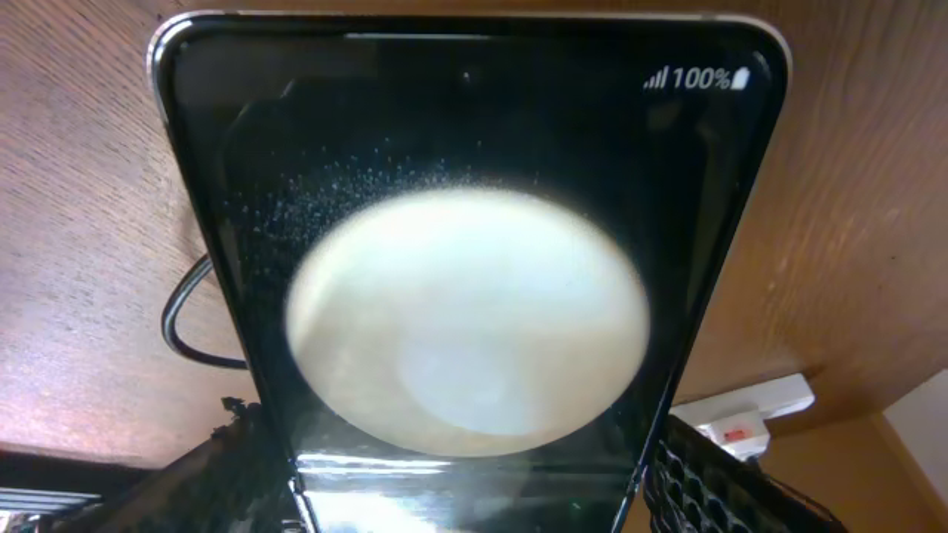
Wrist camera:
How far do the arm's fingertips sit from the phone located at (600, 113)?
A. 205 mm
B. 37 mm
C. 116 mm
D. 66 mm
D
